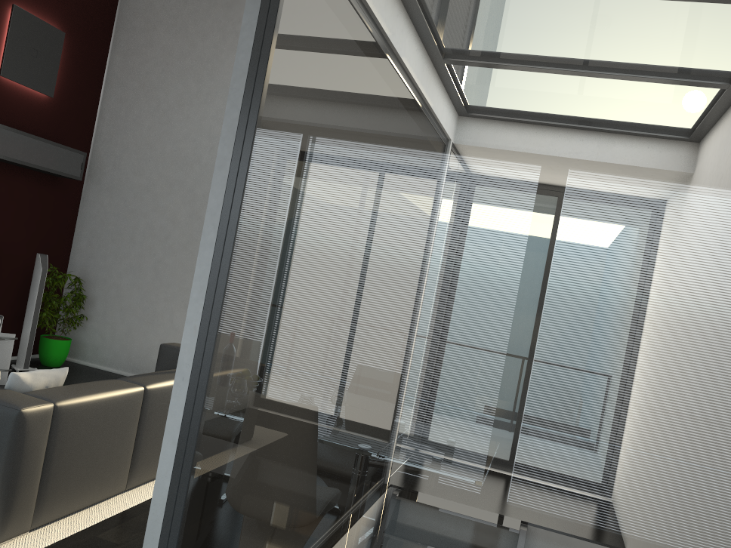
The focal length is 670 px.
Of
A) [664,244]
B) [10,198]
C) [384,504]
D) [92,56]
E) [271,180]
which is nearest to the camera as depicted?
[664,244]

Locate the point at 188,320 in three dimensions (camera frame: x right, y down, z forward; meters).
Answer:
(-0.53, 0.14, 2.01)

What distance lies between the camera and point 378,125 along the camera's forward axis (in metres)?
1.88

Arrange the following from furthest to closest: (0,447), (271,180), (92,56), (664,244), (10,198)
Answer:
(92,56), (10,198), (0,447), (271,180), (664,244)

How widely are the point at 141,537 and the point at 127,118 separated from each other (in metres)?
5.26

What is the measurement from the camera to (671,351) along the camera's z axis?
1.65m

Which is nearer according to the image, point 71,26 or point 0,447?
point 0,447

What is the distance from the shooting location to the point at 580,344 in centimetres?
170

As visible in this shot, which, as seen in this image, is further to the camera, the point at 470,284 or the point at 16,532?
the point at 16,532

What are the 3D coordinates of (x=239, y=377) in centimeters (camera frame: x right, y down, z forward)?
(-37, 30, 196)

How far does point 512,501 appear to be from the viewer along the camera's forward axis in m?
1.73

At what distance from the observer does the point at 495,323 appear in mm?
1765

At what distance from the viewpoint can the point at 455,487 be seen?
69.7 inches

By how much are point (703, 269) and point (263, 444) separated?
126 cm

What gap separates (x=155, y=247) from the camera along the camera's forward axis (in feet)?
23.8

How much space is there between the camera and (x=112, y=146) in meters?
7.48

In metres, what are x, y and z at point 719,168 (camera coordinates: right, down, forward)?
(0.86, -0.26, 1.64)

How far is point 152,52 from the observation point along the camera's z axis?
741 cm

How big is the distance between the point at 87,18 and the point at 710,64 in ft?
23.2

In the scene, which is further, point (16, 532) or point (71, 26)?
point (71, 26)

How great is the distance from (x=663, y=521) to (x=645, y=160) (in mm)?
890

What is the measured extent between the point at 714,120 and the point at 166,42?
6.84 metres

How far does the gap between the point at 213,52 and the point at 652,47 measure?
6260mm
